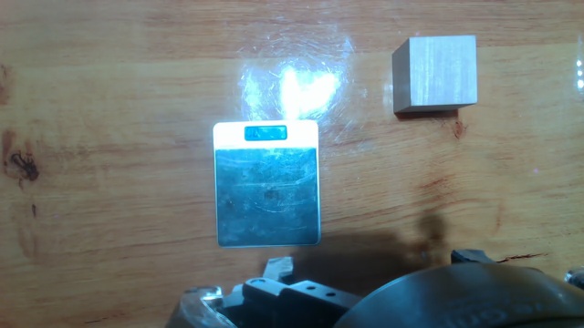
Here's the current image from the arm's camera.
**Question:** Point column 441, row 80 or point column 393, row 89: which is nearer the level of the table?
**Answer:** point column 393, row 89

